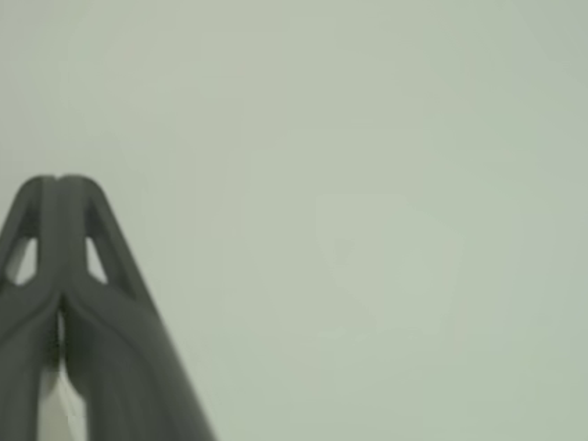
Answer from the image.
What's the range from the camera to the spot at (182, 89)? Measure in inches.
approximately 29.9 inches
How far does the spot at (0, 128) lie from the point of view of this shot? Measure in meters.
approximately 0.757 meters
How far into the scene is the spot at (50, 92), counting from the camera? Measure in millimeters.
approximately 743 millimeters
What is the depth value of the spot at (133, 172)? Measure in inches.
approximately 32.5 inches
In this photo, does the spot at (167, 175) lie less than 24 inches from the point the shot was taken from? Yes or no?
no
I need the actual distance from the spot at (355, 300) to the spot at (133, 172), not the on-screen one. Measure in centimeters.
approximately 33.3 centimeters
